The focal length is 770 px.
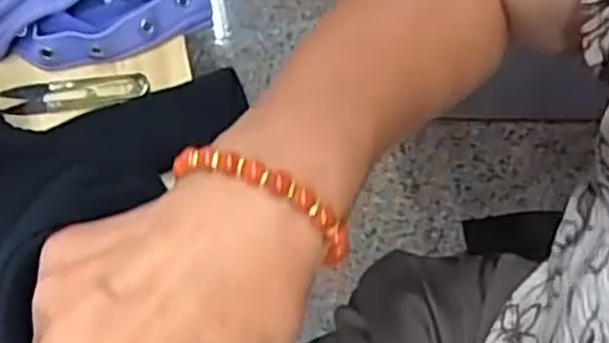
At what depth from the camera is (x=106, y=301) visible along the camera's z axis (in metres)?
0.223

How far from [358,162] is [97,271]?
0.313 feet

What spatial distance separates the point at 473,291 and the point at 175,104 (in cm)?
23.6

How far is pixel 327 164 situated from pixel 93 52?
0.283 meters

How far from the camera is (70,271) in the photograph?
234mm

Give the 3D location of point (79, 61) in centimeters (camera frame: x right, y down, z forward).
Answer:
(-14.9, -7.3, 49.3)

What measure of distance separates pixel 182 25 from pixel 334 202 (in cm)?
29.3

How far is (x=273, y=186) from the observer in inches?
9.70

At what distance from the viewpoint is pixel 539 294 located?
468mm

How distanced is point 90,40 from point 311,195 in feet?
0.964

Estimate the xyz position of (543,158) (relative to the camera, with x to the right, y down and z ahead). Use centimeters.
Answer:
(36.6, -2.0, 123.6)

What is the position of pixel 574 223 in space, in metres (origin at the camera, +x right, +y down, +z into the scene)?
(0.138, 0.027, 0.414)

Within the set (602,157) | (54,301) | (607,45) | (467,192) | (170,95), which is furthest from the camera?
(467,192)

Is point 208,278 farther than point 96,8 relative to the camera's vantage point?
No

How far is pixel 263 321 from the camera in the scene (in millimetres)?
235

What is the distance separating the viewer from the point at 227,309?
231 millimetres

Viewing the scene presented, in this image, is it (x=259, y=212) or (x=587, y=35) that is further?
(x=587, y=35)

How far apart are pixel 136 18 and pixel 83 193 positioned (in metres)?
0.204

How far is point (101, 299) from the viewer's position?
0.223m

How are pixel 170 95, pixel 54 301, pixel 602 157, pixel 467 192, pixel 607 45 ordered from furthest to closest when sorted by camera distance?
pixel 467 192
pixel 170 95
pixel 602 157
pixel 607 45
pixel 54 301

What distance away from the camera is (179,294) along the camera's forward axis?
22.7 centimetres

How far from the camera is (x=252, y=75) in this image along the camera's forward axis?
1.296 meters

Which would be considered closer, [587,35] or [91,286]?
[91,286]
